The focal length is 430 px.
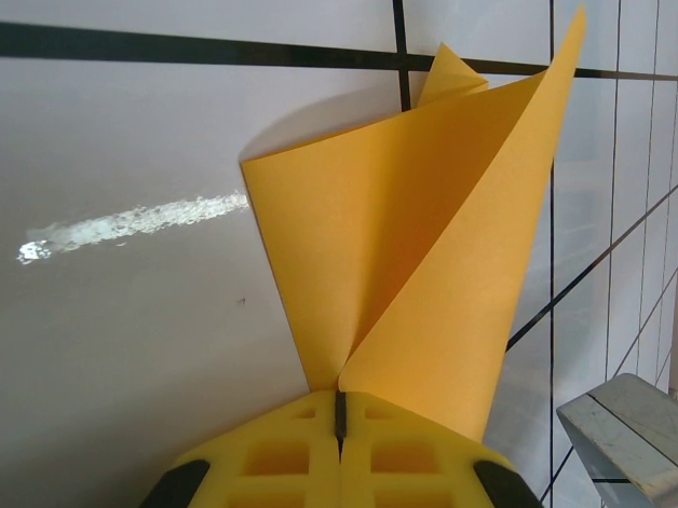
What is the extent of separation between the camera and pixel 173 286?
0.223 feet

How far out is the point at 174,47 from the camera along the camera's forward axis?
6.5 centimetres

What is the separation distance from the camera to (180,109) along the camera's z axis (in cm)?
6.6

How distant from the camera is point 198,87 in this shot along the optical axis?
2.68 inches

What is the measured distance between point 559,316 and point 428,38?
15.2cm

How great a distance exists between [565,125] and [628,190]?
134 mm

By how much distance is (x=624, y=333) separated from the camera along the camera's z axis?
312mm

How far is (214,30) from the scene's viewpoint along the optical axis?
0.226 ft

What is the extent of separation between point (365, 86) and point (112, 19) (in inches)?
2.07

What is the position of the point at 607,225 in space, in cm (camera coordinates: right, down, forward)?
(15.8, -1.7, 25.1)

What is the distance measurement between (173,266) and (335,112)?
4.6cm

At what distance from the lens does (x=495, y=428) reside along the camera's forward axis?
0.16 m

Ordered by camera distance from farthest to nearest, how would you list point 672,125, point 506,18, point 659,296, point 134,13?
point 659,296, point 672,125, point 506,18, point 134,13

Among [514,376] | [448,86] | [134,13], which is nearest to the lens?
[134,13]

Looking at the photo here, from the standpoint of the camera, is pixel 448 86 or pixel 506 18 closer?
pixel 448 86

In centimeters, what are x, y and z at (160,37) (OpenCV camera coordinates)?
(-2.7, -3.2, 6.3)

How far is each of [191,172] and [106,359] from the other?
3.1 cm

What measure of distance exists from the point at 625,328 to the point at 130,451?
349mm

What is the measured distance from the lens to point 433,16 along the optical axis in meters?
0.11

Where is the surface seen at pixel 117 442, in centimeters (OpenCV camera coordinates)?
(-3.4, 2.9, 6.4)

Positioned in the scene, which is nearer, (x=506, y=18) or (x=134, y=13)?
(x=134, y=13)

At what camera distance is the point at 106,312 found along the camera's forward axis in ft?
0.20

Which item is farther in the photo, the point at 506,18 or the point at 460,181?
the point at 506,18
